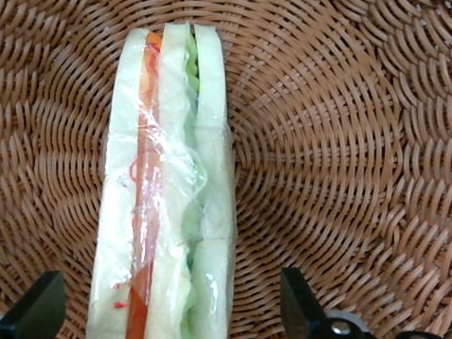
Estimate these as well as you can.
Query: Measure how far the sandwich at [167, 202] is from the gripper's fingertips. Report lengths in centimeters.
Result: 4.3 centimeters
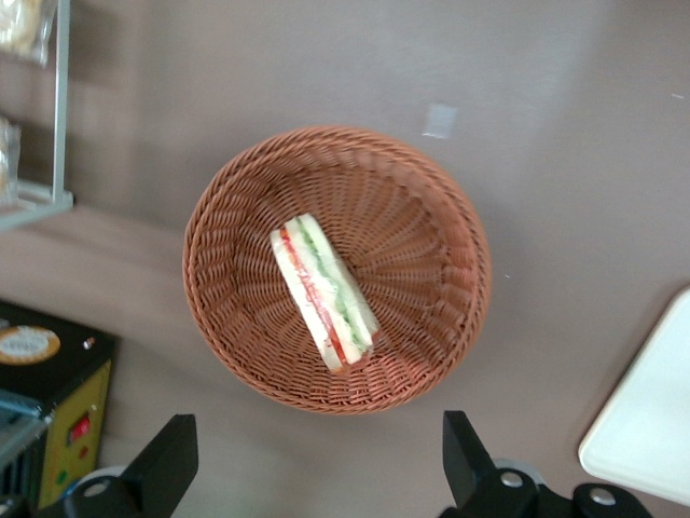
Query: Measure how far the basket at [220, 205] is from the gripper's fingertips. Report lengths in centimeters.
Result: 27.4 centimeters
